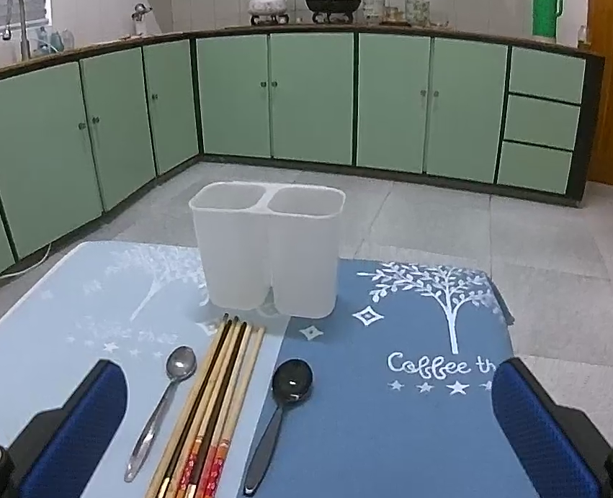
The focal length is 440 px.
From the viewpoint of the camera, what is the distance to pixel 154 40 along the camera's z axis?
76.83 inches

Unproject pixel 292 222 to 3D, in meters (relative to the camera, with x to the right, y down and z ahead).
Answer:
(-0.013, -0.025, 0.407)

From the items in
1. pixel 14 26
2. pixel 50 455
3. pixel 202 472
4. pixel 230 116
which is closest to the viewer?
pixel 50 455

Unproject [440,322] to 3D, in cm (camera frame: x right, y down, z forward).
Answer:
(14.3, 7.8, 45.3)

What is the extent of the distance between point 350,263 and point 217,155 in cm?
214.7

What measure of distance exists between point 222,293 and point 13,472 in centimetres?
41.3

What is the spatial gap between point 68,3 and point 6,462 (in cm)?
263.9

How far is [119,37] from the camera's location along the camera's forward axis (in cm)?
233.7

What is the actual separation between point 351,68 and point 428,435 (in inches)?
78.59

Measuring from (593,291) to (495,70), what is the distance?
108.2 centimetres

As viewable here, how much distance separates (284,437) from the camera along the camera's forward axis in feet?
1.09

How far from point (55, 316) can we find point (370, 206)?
163.5 cm

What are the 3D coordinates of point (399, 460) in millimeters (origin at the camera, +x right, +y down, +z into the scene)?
(71, 164, 308)

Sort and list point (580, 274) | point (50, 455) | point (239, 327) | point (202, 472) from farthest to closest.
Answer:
point (580, 274) → point (239, 327) → point (202, 472) → point (50, 455)

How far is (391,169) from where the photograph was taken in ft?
7.27

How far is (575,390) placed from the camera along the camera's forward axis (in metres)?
0.96

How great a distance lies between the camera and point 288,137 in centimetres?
233.4

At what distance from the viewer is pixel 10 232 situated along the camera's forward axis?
1.40 m

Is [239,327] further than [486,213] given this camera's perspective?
No

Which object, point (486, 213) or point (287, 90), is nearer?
point (486, 213)

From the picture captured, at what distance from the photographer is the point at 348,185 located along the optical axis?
218.6cm

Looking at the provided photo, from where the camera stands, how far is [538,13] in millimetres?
1633

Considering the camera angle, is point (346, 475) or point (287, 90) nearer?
point (346, 475)
